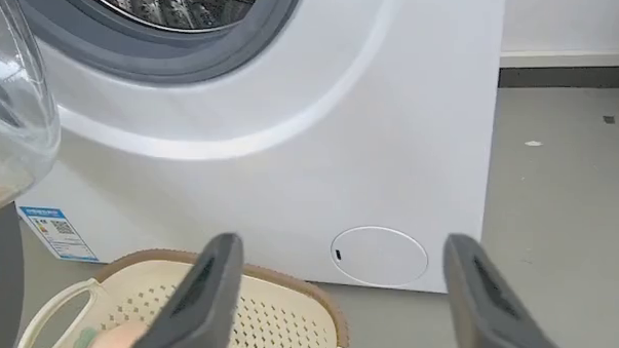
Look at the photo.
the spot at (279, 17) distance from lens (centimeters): 43.1
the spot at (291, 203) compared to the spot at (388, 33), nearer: spot at (388, 33)
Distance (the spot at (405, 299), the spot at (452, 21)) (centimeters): 37.3
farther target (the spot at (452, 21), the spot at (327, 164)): spot at (327, 164)
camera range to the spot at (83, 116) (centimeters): 56.5
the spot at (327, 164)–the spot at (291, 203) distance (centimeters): 7.5
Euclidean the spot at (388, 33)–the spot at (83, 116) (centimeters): 35.0
